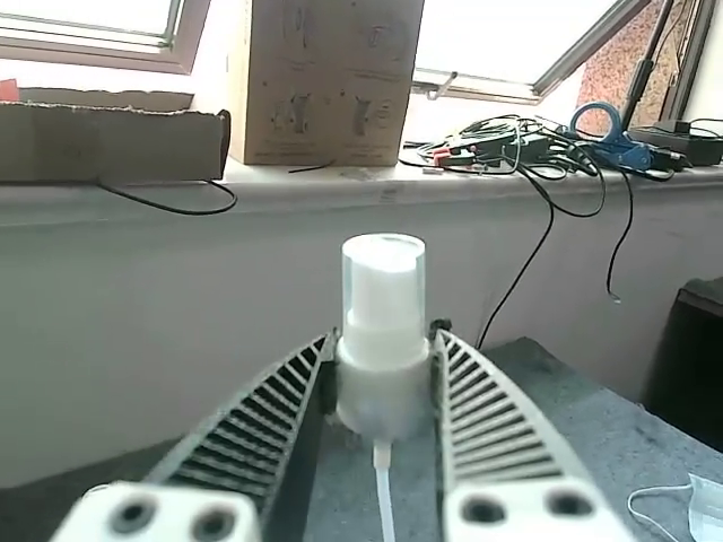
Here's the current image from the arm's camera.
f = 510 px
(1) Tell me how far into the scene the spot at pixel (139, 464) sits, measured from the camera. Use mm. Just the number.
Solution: 483
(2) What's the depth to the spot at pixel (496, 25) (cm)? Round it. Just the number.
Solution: 111
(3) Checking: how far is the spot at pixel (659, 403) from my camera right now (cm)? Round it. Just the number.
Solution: 128
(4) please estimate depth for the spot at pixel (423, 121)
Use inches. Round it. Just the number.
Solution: 46
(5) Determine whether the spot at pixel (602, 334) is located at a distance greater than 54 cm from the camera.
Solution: yes
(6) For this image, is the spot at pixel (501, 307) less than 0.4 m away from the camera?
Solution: no
